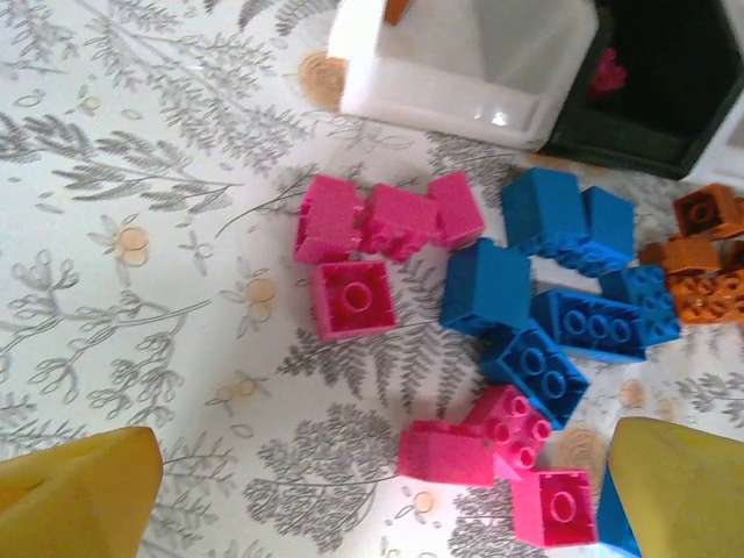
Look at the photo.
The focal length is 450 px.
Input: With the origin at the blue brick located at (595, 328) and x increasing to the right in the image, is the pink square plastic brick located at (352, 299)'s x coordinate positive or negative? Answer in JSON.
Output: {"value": "negative"}
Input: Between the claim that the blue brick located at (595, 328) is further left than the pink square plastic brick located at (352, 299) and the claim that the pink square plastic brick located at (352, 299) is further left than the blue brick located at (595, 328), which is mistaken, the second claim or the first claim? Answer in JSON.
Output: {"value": "the first claim"}
